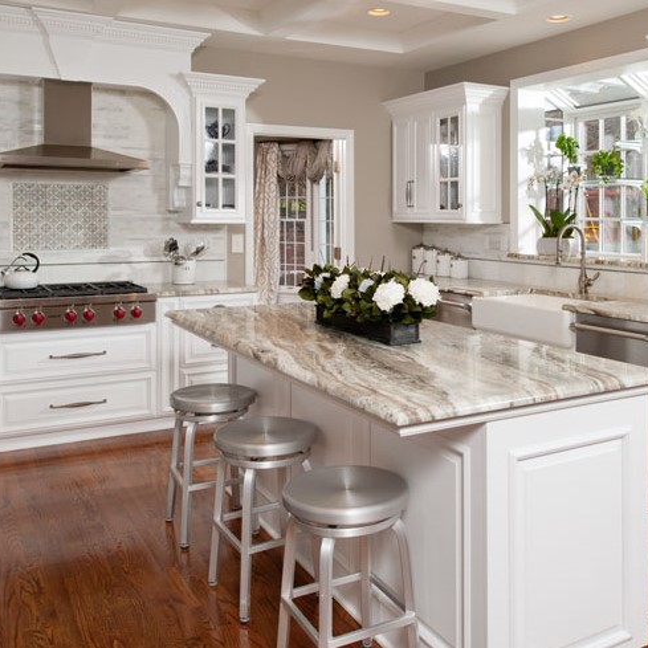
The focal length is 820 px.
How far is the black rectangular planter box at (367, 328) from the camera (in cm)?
300.2
